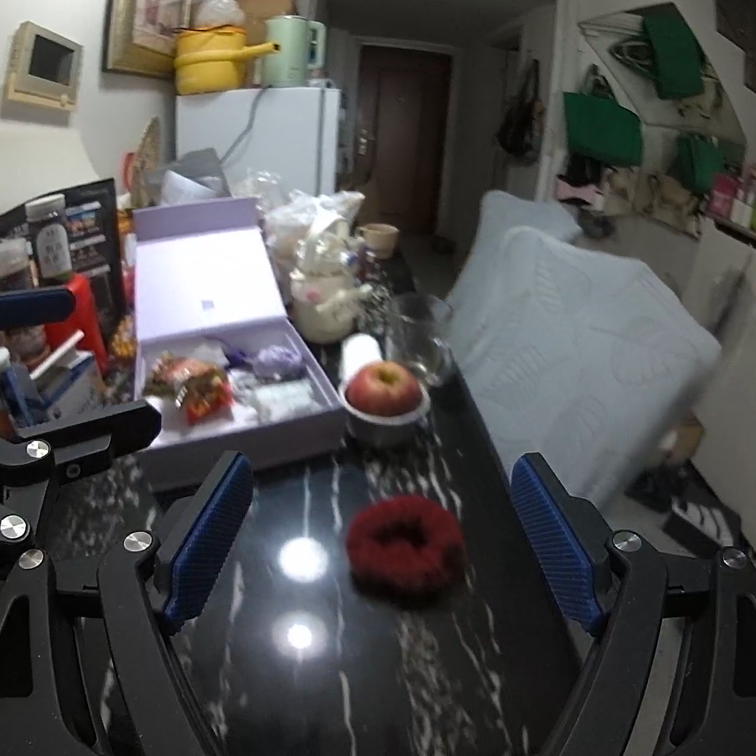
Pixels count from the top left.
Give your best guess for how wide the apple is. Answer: ~7.7 cm.
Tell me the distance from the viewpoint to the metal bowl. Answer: ~41.8 cm.
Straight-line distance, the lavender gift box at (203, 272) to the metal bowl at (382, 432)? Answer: ~38.4 cm.
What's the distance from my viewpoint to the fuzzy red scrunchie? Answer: ~30.5 cm.
